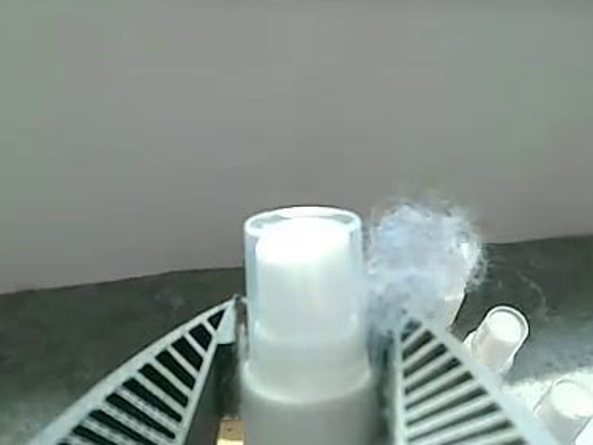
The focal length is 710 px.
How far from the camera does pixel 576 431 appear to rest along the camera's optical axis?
270 millimetres

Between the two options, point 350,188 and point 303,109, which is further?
point 350,188

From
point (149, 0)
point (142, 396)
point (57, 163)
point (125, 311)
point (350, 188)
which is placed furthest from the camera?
point (350, 188)

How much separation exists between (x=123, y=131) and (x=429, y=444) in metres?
0.373

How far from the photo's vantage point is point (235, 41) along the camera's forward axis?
1.390ft

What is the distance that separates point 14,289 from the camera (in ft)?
1.576

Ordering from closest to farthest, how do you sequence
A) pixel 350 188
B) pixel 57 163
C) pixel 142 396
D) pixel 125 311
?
pixel 142 396 → pixel 57 163 → pixel 125 311 → pixel 350 188

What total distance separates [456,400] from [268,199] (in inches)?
15.96

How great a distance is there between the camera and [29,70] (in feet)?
1.295

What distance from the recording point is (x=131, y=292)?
0.495m

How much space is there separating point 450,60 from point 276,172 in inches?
5.46

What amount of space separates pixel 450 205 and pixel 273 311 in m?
0.467

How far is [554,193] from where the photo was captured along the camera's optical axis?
597 mm

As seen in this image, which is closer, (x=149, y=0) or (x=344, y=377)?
(x=344, y=377)

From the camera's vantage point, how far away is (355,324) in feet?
0.397

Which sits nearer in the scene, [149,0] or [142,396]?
[142,396]

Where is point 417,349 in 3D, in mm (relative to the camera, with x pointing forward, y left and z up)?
(119, -20, -21)

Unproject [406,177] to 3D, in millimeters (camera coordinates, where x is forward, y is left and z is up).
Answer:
(535, -82, 34)

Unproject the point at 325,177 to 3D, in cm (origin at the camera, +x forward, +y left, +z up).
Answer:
(51.0, -2.1, 3.2)

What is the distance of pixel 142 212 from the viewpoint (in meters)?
0.477

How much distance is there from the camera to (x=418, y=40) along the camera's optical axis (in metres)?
0.464

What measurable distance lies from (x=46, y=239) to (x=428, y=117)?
0.275 meters
